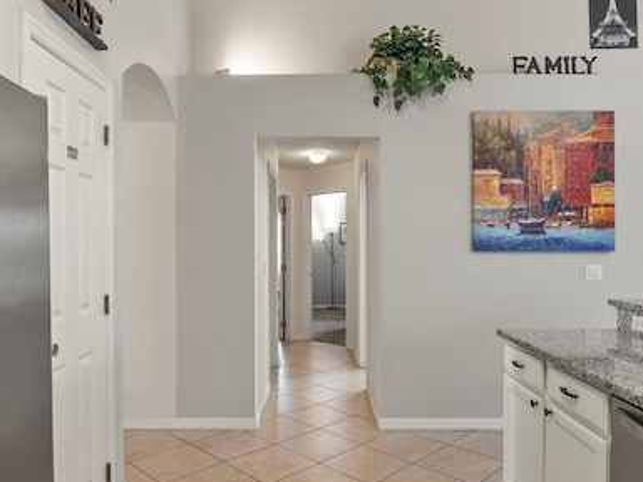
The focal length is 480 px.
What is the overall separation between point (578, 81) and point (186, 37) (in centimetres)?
297

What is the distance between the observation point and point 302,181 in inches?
268

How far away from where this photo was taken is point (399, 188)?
349 centimetres

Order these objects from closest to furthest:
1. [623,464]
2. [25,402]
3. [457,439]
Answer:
[25,402]
[623,464]
[457,439]

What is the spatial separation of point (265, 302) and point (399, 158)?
173 centimetres

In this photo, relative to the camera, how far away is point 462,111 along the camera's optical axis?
3.48m

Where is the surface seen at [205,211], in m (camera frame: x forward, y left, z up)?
(3.45, 0.84, 0.21)

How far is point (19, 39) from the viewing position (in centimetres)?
164

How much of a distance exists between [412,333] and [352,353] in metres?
2.50

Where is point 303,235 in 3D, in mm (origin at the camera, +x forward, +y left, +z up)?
(6747, 251, 77)

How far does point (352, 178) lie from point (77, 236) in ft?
14.5

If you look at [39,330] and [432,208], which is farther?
[432,208]

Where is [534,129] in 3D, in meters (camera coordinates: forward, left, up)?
(3.46, -1.53, 0.79)

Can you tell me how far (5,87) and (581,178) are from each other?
11.5 feet

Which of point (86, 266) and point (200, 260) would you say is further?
point (200, 260)

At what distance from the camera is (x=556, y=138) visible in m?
3.46

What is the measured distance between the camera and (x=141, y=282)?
3451mm

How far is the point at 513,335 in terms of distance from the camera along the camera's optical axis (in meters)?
2.33

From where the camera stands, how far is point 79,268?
2.07m

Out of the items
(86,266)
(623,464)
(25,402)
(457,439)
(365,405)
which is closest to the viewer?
(25,402)

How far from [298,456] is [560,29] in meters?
3.90

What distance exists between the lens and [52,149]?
1.85 metres

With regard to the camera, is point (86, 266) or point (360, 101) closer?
point (86, 266)
